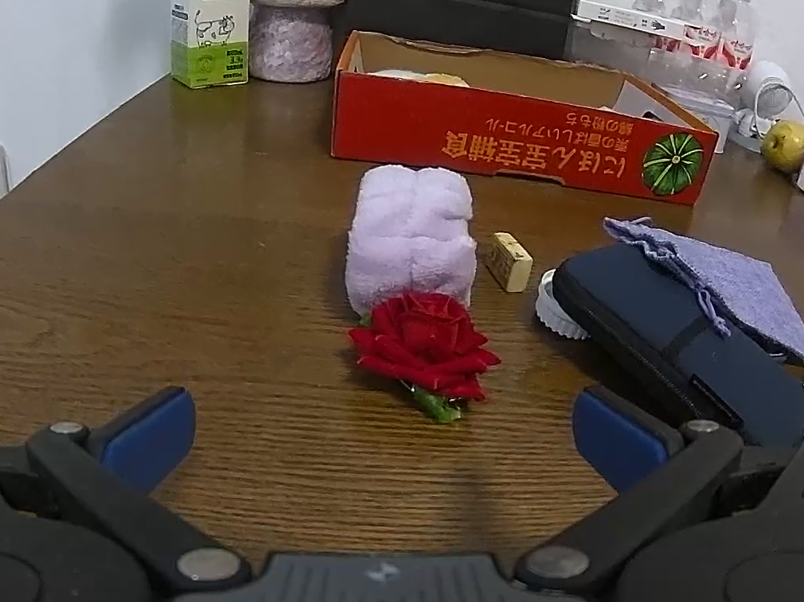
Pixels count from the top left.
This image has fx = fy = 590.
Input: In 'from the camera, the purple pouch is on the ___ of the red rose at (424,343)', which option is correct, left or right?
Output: Right.
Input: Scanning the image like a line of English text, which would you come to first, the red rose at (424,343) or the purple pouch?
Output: The red rose.
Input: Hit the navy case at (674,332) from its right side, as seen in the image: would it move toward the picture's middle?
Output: Yes.
